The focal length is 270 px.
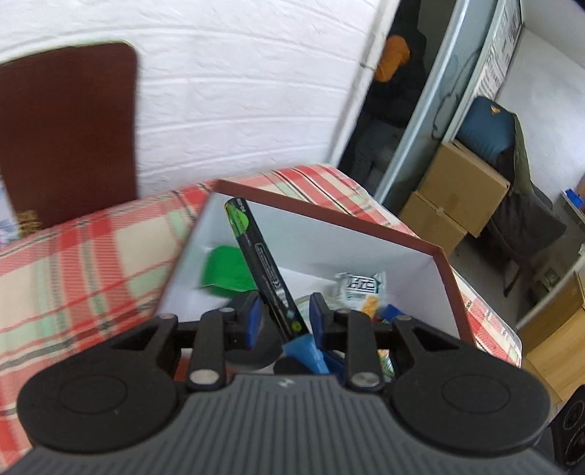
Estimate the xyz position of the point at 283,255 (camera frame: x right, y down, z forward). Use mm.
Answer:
(-1, 21, 312)

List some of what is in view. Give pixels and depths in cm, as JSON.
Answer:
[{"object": "sliding door", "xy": [421, 128], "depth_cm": 87.7}, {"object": "red plaid cloth", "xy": [73, 263], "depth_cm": 24.1}, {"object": "blue bag", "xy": [486, 124], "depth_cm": 96.6}]

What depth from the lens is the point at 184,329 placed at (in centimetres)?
8.9

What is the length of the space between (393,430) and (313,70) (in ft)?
1.732

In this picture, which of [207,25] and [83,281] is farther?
[207,25]

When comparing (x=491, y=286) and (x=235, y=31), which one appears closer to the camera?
(x=235, y=31)

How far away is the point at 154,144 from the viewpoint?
34.2cm

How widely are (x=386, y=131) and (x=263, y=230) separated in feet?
3.539

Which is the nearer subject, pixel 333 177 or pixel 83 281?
pixel 83 281

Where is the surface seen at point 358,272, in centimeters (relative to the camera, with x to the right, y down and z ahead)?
(9.0, 4.3, 32.3)

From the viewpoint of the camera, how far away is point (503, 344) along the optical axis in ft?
1.013

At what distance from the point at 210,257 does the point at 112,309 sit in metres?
0.122

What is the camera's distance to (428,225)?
1066 mm

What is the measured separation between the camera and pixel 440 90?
2.569ft

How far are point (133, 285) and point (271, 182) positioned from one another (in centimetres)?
28.1

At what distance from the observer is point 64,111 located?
0.206 metres

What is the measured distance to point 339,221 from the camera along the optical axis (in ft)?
0.912

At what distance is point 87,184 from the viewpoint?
28.1 centimetres
